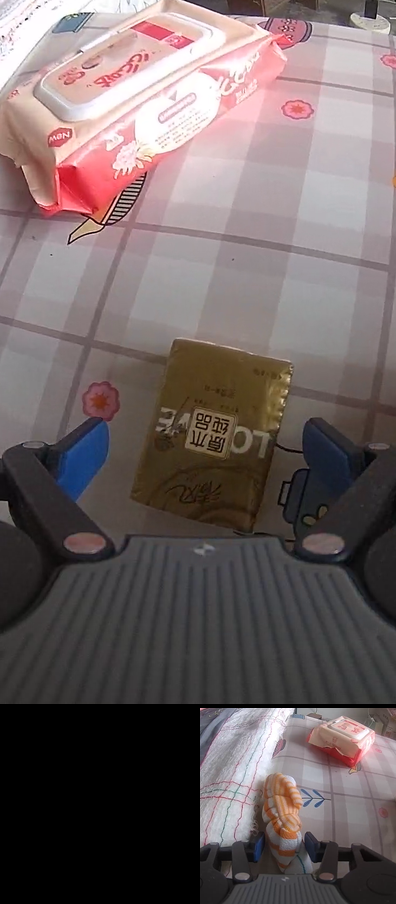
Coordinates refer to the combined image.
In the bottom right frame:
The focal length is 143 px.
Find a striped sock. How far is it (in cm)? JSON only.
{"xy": [281, 813], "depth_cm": 15.0}
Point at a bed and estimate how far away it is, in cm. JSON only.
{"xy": [211, 778], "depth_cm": 17.6}
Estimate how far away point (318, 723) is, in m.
0.391
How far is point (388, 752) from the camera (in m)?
0.319
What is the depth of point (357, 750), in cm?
23.6
